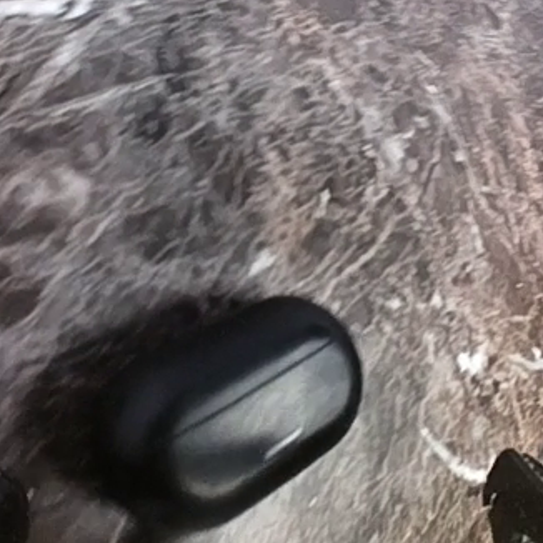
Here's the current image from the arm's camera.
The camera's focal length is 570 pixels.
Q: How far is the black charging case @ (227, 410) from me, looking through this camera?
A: approximately 0.104 meters
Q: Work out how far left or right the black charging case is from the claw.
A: 0.006 meters left
